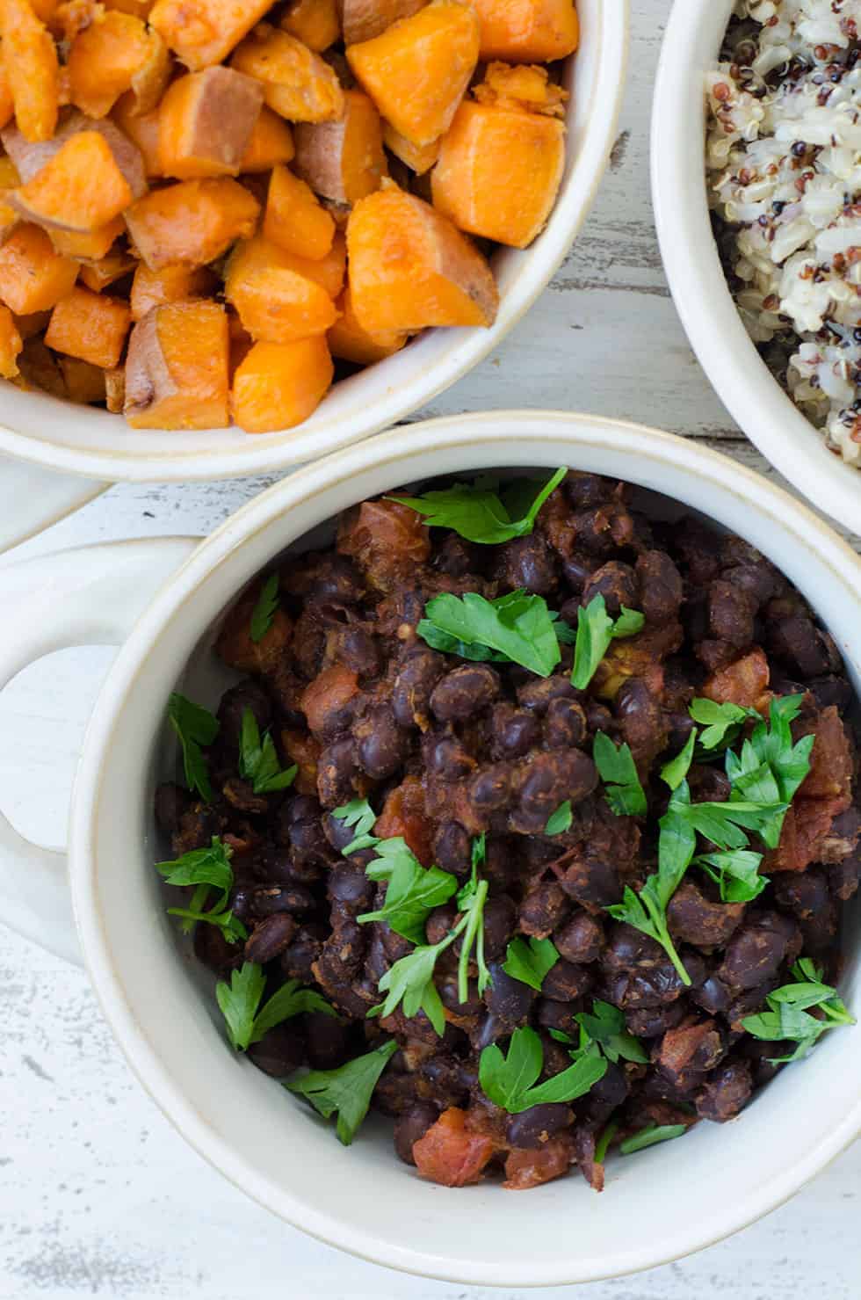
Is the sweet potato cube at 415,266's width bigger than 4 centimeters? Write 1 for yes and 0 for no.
0
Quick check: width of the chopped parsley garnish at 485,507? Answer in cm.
approx. 1.2 centimeters
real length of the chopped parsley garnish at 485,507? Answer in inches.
approx. 1.2 inches
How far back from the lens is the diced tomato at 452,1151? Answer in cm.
approx. 35.3 centimeters
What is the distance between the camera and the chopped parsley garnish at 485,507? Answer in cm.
approx. 34.8 centimeters
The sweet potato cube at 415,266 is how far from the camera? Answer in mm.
approx. 329 millimeters
